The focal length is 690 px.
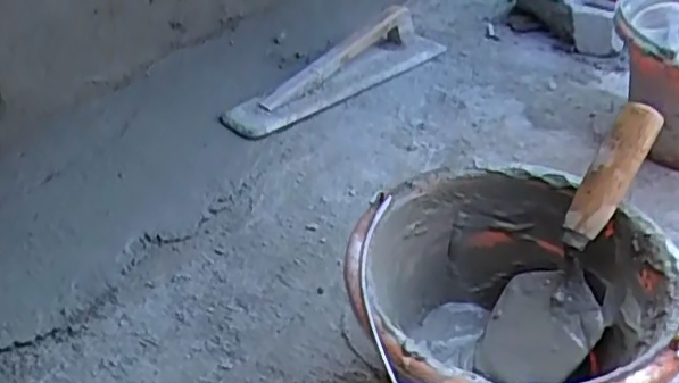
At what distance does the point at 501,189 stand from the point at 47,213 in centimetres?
52.4

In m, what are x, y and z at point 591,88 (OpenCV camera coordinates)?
(0.384, -0.158, 1.065)

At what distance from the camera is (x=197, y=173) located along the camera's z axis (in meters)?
0.868

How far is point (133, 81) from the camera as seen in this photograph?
1043 millimetres

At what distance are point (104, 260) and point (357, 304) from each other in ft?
1.242

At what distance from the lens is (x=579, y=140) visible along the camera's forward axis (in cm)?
95.8

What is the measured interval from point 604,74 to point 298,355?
2.202 ft

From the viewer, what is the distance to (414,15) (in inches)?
47.83

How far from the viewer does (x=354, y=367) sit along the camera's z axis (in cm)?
64.9

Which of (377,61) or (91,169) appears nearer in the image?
(91,169)

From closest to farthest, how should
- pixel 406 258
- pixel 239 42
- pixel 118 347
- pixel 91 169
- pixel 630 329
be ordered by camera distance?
pixel 630 329, pixel 406 258, pixel 118 347, pixel 91 169, pixel 239 42

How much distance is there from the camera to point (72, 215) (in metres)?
0.810

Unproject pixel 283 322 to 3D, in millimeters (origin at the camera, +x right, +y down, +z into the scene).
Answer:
(-56, 132, 700)

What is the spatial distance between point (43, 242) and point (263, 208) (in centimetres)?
25.3

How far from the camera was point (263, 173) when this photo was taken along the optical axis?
0.898 m

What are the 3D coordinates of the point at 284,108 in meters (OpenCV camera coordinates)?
(-0.078, -0.118, 0.984)

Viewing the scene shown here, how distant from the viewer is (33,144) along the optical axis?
91.7 centimetres

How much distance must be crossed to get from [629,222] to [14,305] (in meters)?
0.588

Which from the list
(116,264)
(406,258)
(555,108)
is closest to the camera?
(406,258)

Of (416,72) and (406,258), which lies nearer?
(406,258)

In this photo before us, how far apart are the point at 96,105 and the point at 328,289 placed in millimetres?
489

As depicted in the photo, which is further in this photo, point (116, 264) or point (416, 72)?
point (416, 72)

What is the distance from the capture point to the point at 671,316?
48.7 centimetres
